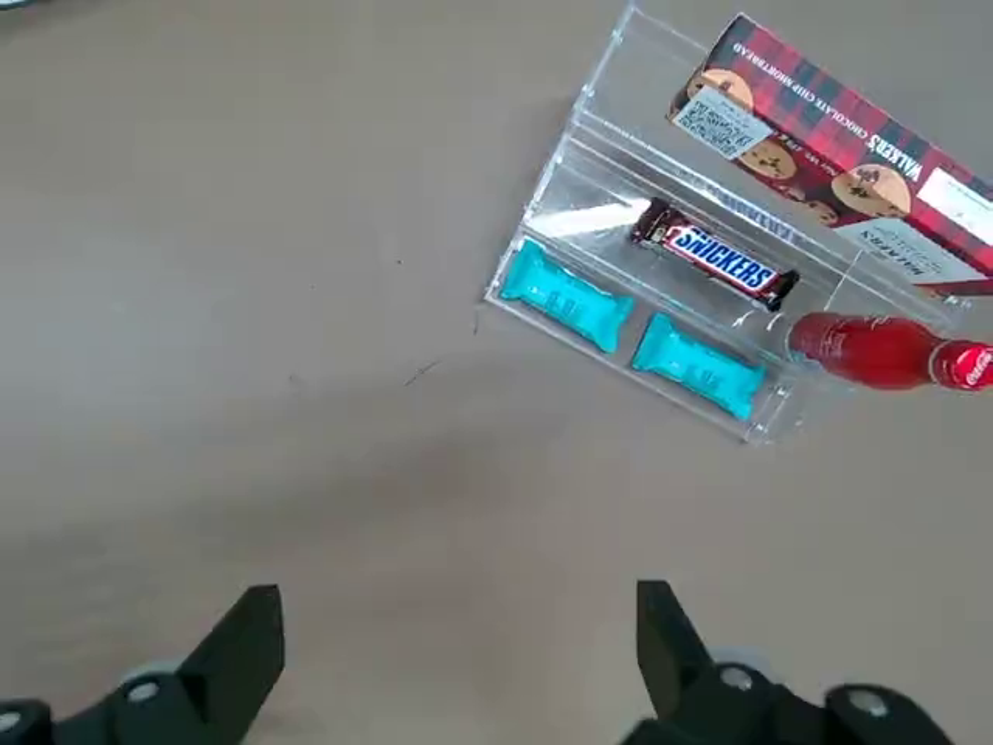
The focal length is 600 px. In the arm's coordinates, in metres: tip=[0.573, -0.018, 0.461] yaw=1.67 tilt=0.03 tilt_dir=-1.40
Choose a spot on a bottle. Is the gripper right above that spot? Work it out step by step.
Bottle: pixel (877, 353)
Spot straight below the gripper: (505, 376)
Error right in the image: about 0.255 m
Error up in the image: about 0.037 m
Image right, in the arm's axes = (cos(yaw), sin(yaw)) = (cos(1.67), sin(1.67)) = (-0.099, 0.995)
Image up, in the arm's axes = (-sin(yaw), cos(yaw)) = (-0.995, -0.099)
Move = error right * image right + error up * image up = 0.255 * (-0.099, 0.995) + 0.037 * (-0.995, -0.099) = (-0.062, 0.250) m
New position = tip + move = (0.573, -0.018) + (-0.062, 0.250) = (0.511, 0.232) m
Length of the move = sqrt((-0.062)^2 + 0.250^2) = 0.258 m
Lined up (within 0.02 m)? 0.258 >= 0.02, so no
